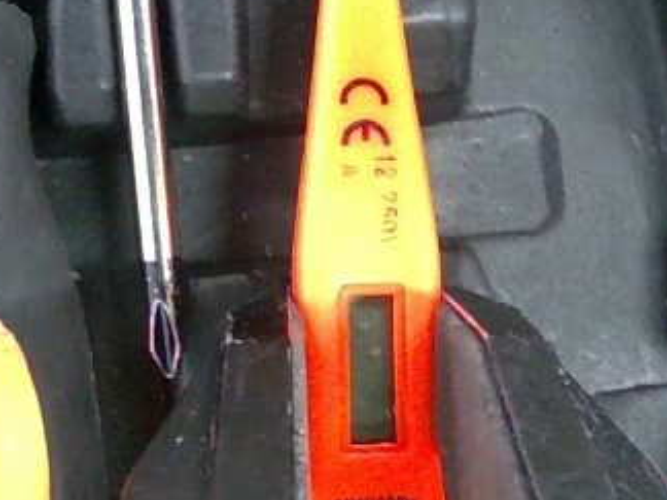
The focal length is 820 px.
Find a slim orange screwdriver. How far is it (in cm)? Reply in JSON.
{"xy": [365, 237], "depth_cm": 8.9}
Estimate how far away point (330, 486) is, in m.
0.090
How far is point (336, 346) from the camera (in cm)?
8.9
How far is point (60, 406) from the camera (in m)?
0.096
